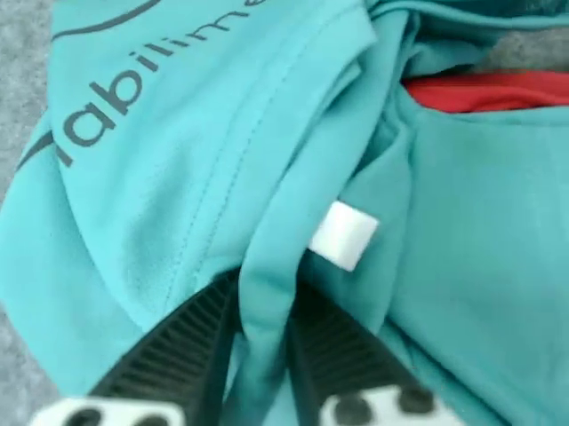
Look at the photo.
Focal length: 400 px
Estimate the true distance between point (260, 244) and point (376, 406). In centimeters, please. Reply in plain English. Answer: The Euclidean distance from point (260, 244) to point (376, 406) measures 5 cm.
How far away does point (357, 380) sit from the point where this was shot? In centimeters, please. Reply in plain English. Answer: The estimated depth of point (357, 380) from the camera is 9 cm.
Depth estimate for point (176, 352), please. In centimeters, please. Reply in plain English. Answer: Relative to the camera, point (176, 352) sits at a depth of 9 cm.
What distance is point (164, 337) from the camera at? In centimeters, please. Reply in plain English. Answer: Point (164, 337) is at a depth of 10 cm.
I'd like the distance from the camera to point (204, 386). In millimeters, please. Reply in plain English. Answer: In this image, the depth of point (204, 386) is roughly 85 mm.
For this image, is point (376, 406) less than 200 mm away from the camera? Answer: yes
